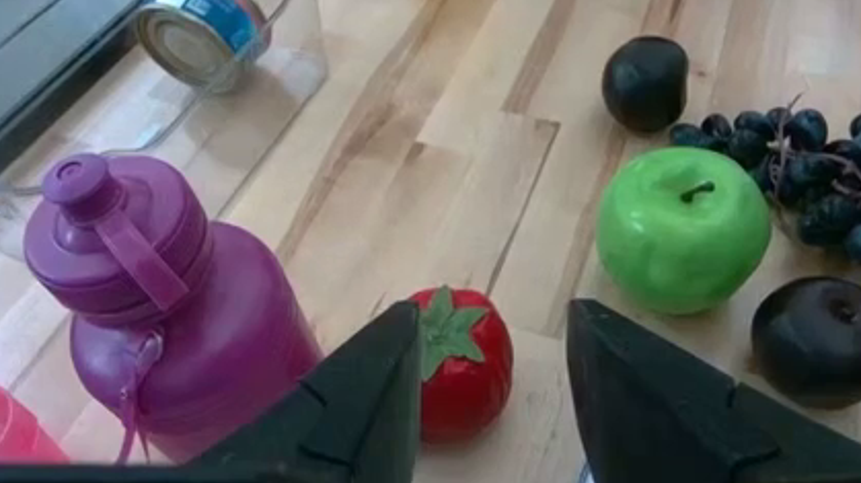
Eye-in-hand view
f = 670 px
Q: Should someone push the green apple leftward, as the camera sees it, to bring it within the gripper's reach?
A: Yes.
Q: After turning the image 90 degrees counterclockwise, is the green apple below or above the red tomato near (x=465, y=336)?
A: Above.
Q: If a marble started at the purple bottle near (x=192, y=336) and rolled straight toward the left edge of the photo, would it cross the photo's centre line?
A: No.
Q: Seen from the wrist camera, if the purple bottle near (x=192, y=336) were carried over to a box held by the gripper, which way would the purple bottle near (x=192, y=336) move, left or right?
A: Right.
